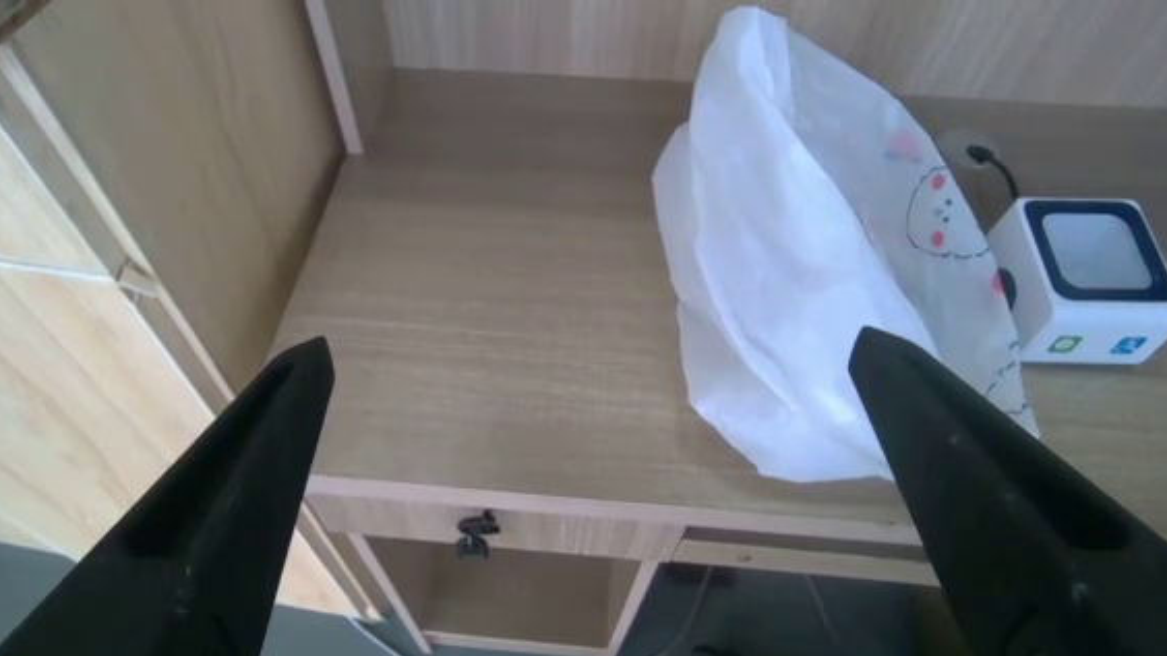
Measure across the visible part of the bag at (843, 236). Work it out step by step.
Actual size ≈ 21.9 cm
Opposite edges: (672, 273), (969, 210)
Size in the image = sqrt((969 - 672)^2 + (273 - 210)^2) = 304 px
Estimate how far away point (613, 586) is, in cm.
91.7
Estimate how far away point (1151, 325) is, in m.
0.459
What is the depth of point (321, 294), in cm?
52.5
